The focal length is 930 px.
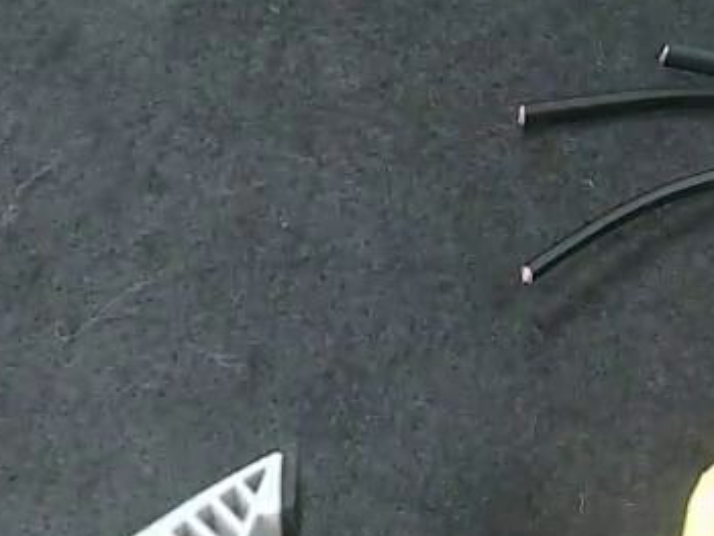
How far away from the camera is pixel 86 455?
0.189 m

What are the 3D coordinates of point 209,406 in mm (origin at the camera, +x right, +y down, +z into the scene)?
(-31, 29, 193)

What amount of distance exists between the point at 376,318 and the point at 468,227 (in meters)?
0.030

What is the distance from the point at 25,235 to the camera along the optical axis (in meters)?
0.208

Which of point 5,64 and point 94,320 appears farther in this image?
point 5,64

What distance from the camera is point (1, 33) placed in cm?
22.8

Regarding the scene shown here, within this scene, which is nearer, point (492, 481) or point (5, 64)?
point (492, 481)

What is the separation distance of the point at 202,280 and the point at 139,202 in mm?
24

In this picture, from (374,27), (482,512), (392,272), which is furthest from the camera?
(374,27)

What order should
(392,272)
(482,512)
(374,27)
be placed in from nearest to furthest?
(482,512), (392,272), (374,27)

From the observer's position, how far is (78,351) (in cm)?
19.7

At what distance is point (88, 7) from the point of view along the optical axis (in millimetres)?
231

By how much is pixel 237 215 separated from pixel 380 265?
3.5 cm

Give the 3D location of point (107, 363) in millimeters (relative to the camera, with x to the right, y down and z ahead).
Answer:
(-53, 20, 196)

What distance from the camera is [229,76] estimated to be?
0.224m

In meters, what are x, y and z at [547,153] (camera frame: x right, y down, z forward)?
(0.044, -0.026, 0.217)

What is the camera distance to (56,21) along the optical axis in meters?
0.230

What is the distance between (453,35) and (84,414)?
12.4 cm

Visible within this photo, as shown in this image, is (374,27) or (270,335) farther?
(374,27)

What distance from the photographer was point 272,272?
0.205 meters

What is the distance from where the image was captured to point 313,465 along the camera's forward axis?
0.188 meters

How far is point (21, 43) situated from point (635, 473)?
6.79 inches
